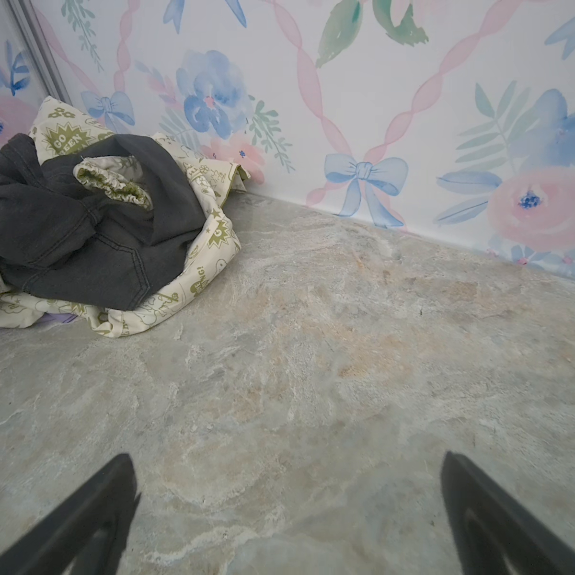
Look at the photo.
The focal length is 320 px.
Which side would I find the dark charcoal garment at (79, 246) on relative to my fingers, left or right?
left
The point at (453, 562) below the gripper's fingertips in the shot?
yes
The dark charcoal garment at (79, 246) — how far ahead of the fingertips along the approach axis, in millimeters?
around 285 millimeters
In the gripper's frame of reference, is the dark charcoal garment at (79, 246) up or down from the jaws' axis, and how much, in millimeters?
down 38 millimeters
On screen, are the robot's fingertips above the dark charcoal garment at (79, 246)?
no
